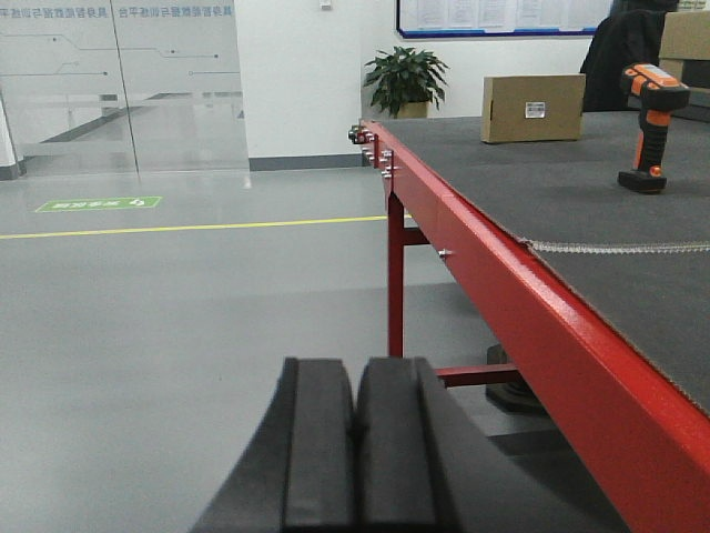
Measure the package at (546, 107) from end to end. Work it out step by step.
True size ≈ 19.8 cm
Endpoints: (483, 109), (582, 107)
Size in pixels = √((582 - 483)² + (109 - 107)²) = 99 px
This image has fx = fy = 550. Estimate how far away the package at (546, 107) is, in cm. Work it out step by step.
Depth = focal length · true size / size in pixels = 550 · 19.8 / 99 = 110.0 cm
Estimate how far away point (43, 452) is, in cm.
141.6
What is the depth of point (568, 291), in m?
0.519
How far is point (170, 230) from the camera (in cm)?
303.8
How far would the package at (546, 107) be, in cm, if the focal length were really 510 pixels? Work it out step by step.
Depth = focal length · true size / size in pixels = 510 · 19.8 / 99 = 102.0 cm
